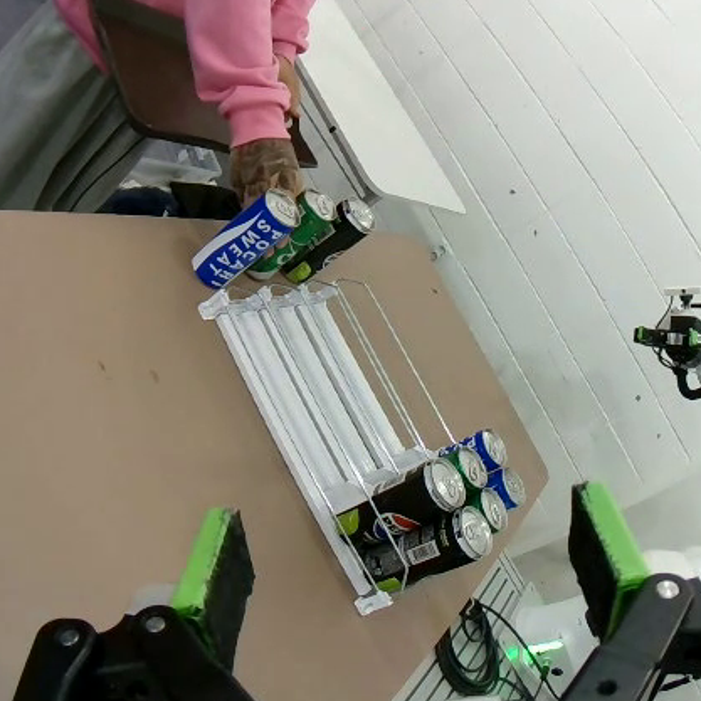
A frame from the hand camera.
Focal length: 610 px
* **width of the blue can at x=266, y=221 in scene:** 50 millimetres
* **deeper object, the blue can at x=266, y=221 vs the rack at x=321, y=387:** The rack
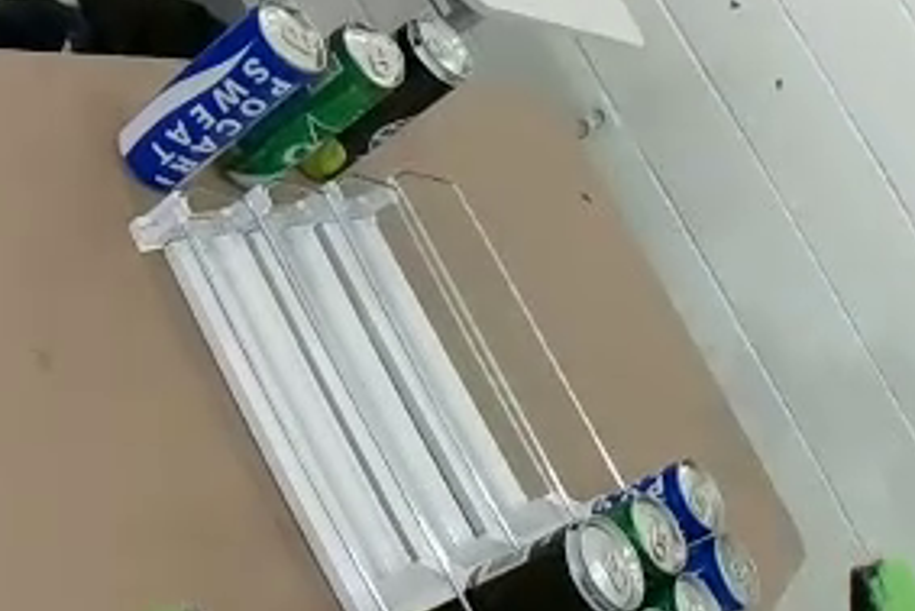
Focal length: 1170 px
* **deeper object, the blue can at x=269, y=56 vs the rack at x=363, y=373:** The rack
